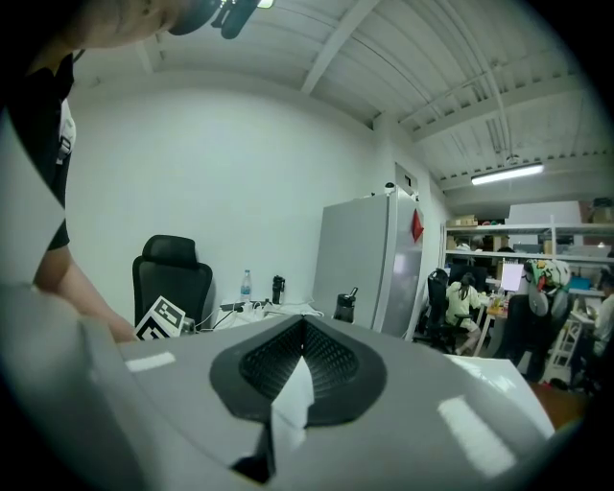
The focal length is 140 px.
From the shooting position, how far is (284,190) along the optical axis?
3.367 ft

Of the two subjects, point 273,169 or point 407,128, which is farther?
point 407,128

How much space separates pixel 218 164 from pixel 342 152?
1.084 m

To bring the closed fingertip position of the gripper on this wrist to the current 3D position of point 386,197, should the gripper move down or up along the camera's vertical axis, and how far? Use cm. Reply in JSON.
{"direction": "up", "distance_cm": 28.0}

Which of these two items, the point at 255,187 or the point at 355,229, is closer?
the point at 355,229

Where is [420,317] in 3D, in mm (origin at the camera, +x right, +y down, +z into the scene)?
(1792, 1167, 1772)

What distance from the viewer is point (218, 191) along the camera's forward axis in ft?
2.772

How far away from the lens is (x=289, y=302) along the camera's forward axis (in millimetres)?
1041

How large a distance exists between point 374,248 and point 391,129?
157.3cm

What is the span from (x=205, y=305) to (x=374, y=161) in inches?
80.70

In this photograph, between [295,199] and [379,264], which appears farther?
[295,199]

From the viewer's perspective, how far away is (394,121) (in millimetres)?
1293

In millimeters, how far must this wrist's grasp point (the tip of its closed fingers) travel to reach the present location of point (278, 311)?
810

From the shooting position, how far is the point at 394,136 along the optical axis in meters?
1.256

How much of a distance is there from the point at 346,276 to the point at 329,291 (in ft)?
0.569

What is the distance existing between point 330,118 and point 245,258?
60.31 inches

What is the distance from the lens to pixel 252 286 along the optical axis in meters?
0.952

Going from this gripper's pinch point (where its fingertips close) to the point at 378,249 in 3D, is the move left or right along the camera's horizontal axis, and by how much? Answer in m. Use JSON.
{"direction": "right", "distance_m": 0.350}

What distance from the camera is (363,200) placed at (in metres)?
0.756

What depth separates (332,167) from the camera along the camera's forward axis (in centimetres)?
118.5

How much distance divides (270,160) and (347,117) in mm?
1105

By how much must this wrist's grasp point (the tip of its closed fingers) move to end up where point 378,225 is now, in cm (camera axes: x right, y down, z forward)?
(35.8, -14.0, 55.2)

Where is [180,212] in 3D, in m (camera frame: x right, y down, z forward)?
(-0.808, -0.201, 0.749)

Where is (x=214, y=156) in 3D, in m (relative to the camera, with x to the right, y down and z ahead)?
(-0.637, -0.603, 0.816)

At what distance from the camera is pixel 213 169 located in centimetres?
82.1

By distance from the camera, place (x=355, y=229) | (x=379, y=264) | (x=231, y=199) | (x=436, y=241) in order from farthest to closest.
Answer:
1. (x=436, y=241)
2. (x=231, y=199)
3. (x=355, y=229)
4. (x=379, y=264)

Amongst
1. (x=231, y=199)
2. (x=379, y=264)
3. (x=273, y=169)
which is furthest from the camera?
(x=273, y=169)
